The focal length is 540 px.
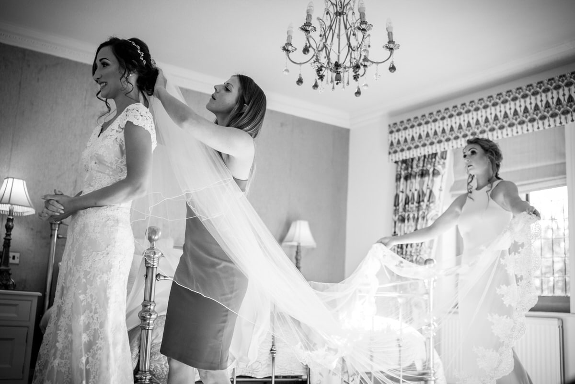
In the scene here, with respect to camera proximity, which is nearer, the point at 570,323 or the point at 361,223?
the point at 570,323

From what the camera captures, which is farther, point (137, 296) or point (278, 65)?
point (278, 65)

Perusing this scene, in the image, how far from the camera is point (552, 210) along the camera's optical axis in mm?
4984

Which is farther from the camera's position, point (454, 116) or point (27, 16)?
point (454, 116)

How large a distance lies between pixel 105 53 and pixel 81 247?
2.22 feet

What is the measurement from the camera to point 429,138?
582cm

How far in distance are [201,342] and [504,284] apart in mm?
1906

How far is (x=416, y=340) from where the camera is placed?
3129mm

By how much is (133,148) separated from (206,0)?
283cm

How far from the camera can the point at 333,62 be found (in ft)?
15.8

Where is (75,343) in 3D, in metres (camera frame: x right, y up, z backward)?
(-0.62, -0.44, -1.58)

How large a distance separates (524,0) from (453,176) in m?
2.19

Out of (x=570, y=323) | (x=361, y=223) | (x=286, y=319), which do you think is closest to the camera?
(x=286, y=319)

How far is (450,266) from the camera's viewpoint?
357 centimetres

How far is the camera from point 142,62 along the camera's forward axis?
1901 mm

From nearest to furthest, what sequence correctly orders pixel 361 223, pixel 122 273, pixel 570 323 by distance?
pixel 122 273 → pixel 570 323 → pixel 361 223

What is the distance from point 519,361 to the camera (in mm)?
2904

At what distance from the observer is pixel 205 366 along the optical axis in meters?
1.73

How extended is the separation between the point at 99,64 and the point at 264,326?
1120 millimetres

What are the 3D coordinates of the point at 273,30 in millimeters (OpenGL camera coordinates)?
(-122, 1393, -4652)

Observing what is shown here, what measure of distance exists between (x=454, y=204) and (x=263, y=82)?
2.89 m

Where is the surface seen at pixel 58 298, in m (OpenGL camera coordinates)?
(-0.71, -0.33, -1.68)

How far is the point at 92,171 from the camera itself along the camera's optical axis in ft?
5.87
